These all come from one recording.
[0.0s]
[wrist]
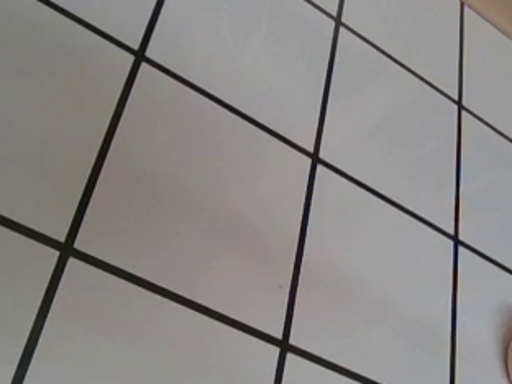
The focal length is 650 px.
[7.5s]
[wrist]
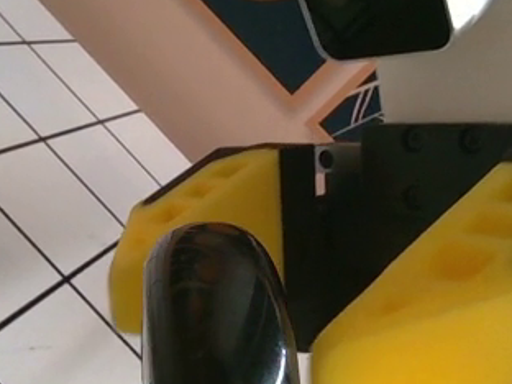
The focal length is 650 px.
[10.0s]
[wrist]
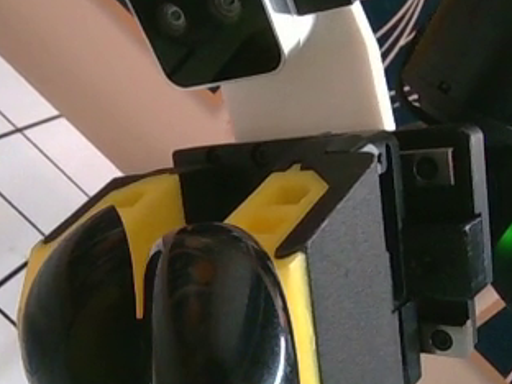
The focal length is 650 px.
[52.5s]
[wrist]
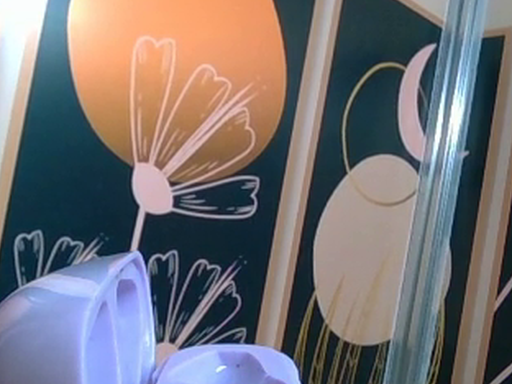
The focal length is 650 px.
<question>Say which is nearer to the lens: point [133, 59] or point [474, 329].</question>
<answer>Point [133, 59], I think.</answer>
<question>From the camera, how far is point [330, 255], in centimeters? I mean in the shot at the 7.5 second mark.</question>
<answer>I'd estimate 19.5 centimeters.</answer>
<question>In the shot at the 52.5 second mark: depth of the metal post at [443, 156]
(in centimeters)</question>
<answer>Maybe 90.9 centimeters.</answer>
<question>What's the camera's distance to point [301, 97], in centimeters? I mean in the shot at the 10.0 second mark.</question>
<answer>Approximately 18.7 centimeters.</answer>
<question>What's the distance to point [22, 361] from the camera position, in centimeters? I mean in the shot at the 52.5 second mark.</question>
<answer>Looks like 6.4 centimeters.</answer>
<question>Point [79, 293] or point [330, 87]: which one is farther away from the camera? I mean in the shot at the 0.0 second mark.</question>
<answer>Point [330, 87] is more distant.</answer>
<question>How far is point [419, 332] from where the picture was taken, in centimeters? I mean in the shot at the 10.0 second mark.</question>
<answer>Approximately 17.6 centimeters.</answer>
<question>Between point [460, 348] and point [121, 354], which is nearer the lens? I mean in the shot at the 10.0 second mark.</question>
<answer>Going with point [121, 354].</answer>
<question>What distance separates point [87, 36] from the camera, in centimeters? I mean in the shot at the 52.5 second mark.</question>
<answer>Somewhere near 56.9 centimeters.</answer>
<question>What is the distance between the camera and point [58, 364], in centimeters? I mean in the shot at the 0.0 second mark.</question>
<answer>Estimated at 21.5 centimeters.</answer>
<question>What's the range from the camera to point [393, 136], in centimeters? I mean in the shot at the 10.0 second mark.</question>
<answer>About 16.5 centimeters from the camera.</answer>
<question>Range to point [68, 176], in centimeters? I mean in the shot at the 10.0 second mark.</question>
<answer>Point [68, 176] sits about 58.0 centimeters away.</answer>
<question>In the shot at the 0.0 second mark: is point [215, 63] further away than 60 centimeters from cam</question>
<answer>no</answer>
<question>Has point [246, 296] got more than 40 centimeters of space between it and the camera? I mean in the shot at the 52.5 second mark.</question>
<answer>yes</answer>
